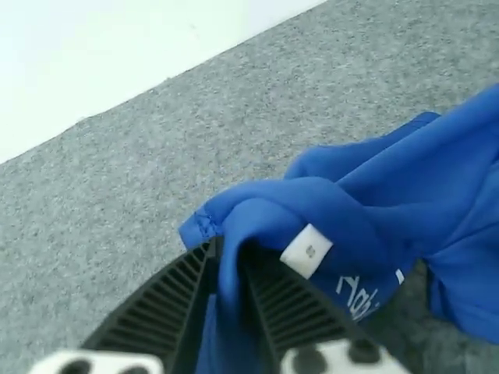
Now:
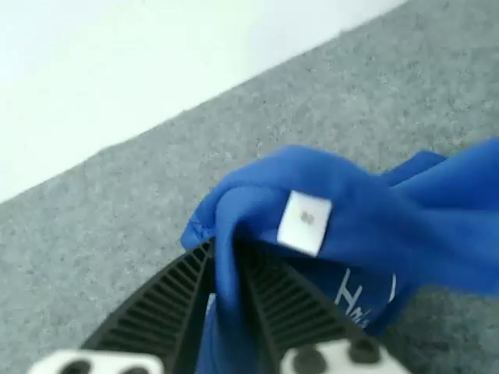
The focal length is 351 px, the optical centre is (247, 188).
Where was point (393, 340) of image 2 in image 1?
[389, 314]
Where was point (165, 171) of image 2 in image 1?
[147, 141]
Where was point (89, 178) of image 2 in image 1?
[66, 150]
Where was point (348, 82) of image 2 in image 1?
[344, 44]
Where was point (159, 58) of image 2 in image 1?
[139, 17]
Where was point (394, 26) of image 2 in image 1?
out of view
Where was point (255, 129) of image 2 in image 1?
[243, 96]
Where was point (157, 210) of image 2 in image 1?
[137, 182]
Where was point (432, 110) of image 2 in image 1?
[434, 70]
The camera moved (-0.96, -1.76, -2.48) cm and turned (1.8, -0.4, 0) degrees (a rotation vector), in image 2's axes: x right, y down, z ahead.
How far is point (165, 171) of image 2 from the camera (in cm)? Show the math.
Same point in image 1: (147, 141)
Lens distortion: small
Corrected for the turn = (147, 141) rotated by (-1.8, 0.4, 0) degrees = (150, 152)
Shift in y = 152 − 171 = -19 px
Pixels from centre = 152 − 188 = -36 px
Depth = (focal length × move down − pixels from centre × move ahead) / shift = (351 × (-1.76) − (-36) × (-2.48)) / (-19) = (-617.76 − 89.28) / (-19) = -707.04 / (-19) = 37.2 cm
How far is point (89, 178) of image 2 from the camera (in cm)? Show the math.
Same point in image 1: (66, 150)
Lens distortion: small
Corrected for the turn = (66, 150) rotated by (-1.8, 0.4, 0) degrees = (70, 161)
Shift in x = 70 − 89 = -19 px
Pixels from centre = 70 − 247 = -177 px
Depth = (focal length × move right − pixels from centre × move ahead) / shift = (351 × (-0.96) − (-177) × (-2.48)) / (-19) = (-336.96 − 438.96) / (-19) = -775.92 / (-19) = 40.8 cm
